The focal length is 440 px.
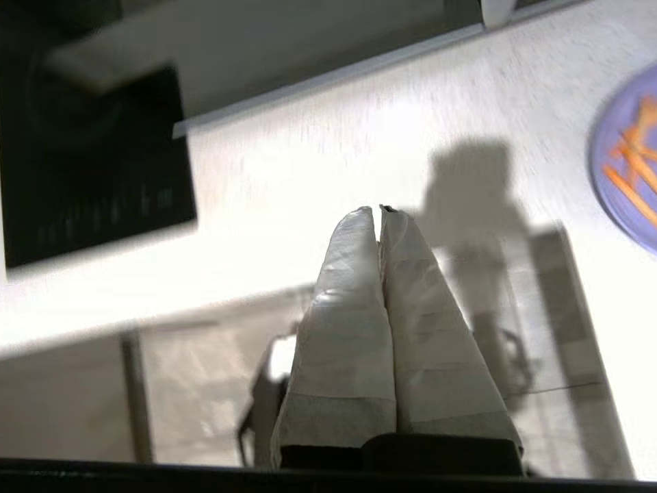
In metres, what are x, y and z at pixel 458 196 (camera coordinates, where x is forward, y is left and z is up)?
(0.440, -0.130, 0.051)

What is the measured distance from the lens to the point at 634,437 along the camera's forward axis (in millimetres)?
393

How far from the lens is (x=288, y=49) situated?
16.25 inches

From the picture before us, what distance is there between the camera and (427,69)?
0.46m

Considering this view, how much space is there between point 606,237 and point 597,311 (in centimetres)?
7.0

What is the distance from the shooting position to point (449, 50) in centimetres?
45.5

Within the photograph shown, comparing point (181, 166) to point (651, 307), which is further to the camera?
point (181, 166)

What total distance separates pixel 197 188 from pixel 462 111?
12.52 inches

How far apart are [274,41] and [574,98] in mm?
286

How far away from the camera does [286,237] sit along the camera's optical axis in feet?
1.63

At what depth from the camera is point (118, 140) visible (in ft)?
1.91

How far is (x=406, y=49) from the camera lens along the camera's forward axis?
1.444 ft

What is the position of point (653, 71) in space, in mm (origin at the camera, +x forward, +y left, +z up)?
(394, -296, 159)

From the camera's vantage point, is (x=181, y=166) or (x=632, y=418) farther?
(x=181, y=166)

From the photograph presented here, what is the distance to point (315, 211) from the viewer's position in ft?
1.60

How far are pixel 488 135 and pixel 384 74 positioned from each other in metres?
0.13

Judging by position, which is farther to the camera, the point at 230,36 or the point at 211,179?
the point at 211,179

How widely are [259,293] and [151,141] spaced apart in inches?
9.69

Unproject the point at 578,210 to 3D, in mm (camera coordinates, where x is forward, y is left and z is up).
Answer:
(406, -233, 34)

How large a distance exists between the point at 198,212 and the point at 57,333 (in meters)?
0.27

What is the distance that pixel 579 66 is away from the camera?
412 millimetres
